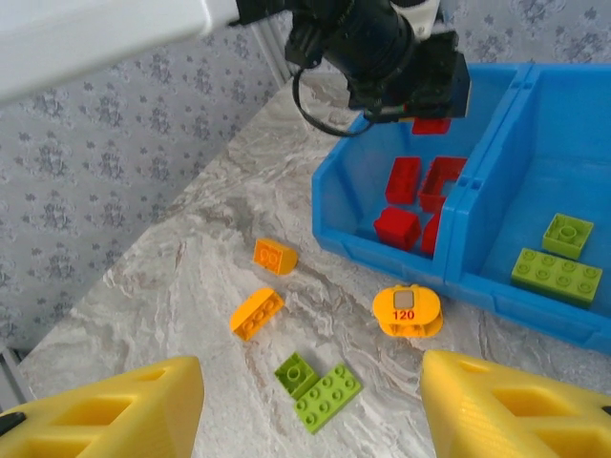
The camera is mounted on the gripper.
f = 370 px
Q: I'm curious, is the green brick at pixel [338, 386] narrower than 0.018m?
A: no
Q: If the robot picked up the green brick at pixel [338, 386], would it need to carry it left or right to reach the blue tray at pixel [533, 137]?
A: right
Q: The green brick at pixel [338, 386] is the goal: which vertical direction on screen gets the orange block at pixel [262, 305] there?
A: down
